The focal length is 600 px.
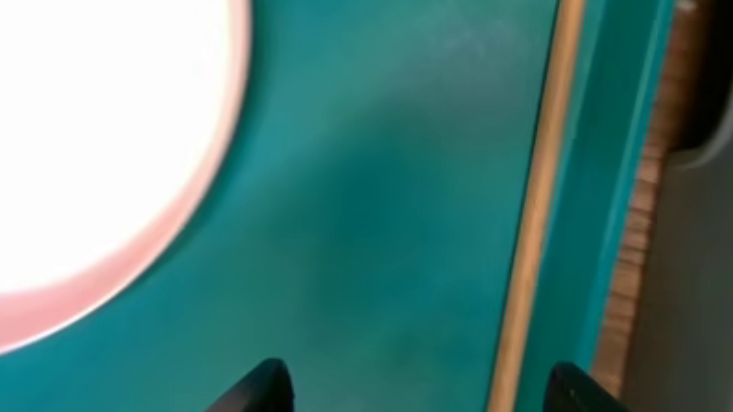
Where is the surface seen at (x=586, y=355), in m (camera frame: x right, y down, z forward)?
(0.065, 0.044, 0.175)

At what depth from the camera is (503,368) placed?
0.607 ft

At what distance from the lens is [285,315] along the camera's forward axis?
7.47 inches

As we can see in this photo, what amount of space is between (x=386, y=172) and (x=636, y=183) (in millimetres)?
78

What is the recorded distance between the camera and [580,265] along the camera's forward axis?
0.176 meters

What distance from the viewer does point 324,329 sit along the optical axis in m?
0.190

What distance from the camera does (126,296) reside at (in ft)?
0.627

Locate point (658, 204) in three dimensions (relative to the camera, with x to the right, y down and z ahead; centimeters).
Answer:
(9.2, 0.0, 18.1)

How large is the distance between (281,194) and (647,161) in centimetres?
11.4

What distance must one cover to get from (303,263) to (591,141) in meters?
0.095

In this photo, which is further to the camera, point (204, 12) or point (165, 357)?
point (165, 357)

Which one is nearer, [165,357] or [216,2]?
[216,2]

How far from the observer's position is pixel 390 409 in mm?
191

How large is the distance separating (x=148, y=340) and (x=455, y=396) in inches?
3.80

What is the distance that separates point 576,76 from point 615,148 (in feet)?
0.083

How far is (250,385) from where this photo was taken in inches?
3.36

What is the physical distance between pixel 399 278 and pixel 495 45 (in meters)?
0.078

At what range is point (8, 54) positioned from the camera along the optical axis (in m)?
0.182

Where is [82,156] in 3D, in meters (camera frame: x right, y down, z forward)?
(-0.083, -0.015, 0.183)

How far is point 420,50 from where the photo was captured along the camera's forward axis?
180mm
